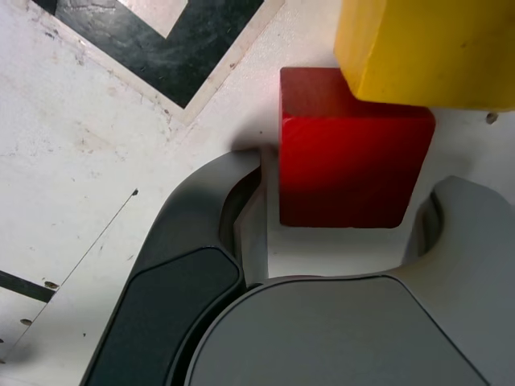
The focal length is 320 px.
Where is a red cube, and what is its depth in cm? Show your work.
Position in the image: (345, 149)
Opposite edges: (279, 147), (427, 149)
Apparent size = sqrt((427 - 279)^2 + (149 - 147)^2) = 148 px
True size: about 4.2 cm
Distance from the camera = focal length * true size / apparent size = 320 * 4.2 / 148 = 9.1 cm
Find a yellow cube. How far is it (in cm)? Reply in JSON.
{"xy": [426, 48], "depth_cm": 7.0}
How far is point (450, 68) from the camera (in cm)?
7.2
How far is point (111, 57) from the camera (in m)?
0.111
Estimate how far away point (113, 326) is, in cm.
6.3
